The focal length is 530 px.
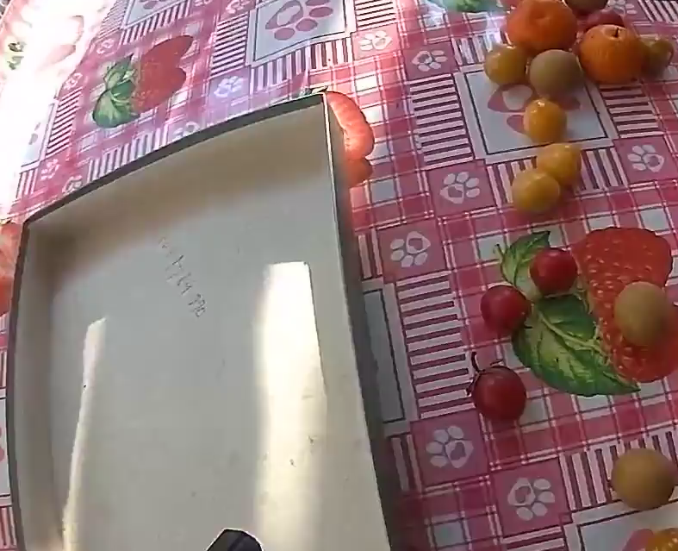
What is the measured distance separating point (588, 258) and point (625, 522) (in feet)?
0.402

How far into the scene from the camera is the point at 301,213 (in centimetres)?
27.4

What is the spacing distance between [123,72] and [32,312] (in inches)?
7.93

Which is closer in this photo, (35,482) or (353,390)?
(353,390)

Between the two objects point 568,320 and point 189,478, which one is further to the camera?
point 189,478

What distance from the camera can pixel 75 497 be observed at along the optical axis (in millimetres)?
260

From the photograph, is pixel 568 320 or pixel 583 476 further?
pixel 568 320

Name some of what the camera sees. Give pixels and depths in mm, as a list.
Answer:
- empty metal tray [200, 414]: 250 mm

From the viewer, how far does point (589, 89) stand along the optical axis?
0.868 feet

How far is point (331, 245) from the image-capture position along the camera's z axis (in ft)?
0.859

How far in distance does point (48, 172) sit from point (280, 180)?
21.8 centimetres

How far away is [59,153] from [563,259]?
0.371 m

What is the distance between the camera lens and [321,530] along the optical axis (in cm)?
21.4

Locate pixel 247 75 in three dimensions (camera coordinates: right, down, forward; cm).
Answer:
(-6.6, -13.4, 33.8)

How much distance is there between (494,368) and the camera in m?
0.205

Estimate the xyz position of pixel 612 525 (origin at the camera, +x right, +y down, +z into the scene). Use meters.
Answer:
(0.111, 0.103, 0.181)

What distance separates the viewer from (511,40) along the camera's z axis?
0.274 metres

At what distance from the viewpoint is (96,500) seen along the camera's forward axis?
25.4 centimetres
